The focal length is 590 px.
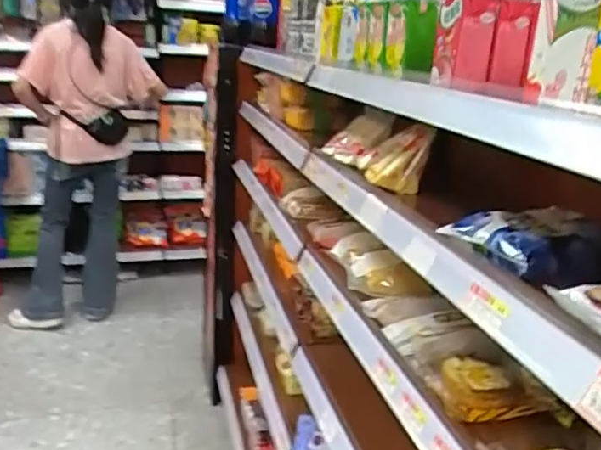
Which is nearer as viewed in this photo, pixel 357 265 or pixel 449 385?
pixel 449 385

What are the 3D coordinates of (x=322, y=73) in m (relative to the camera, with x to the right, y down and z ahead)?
(0.042, -0.286, 1.094)

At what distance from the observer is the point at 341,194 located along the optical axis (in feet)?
3.043

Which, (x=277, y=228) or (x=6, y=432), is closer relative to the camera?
(x=277, y=228)

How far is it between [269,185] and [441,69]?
1.031 meters

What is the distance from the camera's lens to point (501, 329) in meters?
0.541

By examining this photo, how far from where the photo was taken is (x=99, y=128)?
2659mm

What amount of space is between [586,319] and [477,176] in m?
0.444

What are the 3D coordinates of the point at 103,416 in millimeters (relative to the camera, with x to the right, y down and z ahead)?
(-738, 719, 2277)

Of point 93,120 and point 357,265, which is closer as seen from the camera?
point 357,265

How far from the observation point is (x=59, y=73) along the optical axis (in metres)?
2.702

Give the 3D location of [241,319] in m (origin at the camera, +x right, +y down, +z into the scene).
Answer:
(-0.210, 0.342, 2.151)

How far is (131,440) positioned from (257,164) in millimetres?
1099

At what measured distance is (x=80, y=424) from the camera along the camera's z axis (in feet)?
7.325

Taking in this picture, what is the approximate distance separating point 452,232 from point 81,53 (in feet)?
7.570

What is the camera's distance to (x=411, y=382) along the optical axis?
2.375 ft

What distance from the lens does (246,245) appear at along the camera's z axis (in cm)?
194.4

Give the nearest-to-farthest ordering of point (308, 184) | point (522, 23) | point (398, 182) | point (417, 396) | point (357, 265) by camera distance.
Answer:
point (522, 23)
point (417, 396)
point (398, 182)
point (357, 265)
point (308, 184)

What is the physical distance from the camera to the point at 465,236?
64.7cm

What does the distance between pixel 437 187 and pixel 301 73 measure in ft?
1.430

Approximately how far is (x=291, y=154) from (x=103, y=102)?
1.694 meters

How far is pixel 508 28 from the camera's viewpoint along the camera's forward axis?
0.648 meters

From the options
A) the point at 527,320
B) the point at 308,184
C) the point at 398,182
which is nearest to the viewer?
the point at 527,320
